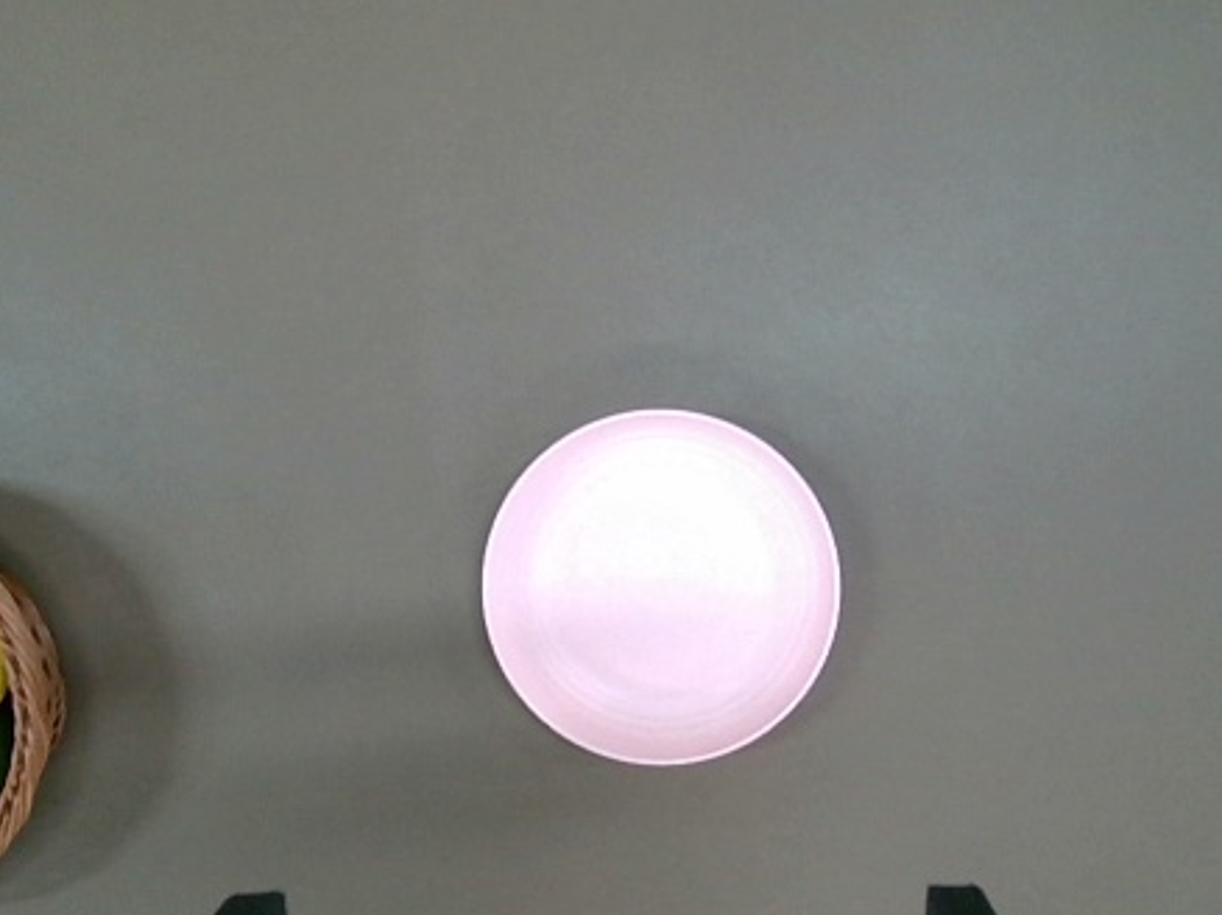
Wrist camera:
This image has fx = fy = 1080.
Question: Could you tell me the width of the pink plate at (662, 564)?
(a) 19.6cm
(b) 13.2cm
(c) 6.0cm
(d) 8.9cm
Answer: (a) 19.6cm

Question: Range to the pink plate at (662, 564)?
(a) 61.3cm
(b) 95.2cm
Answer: (a) 61.3cm

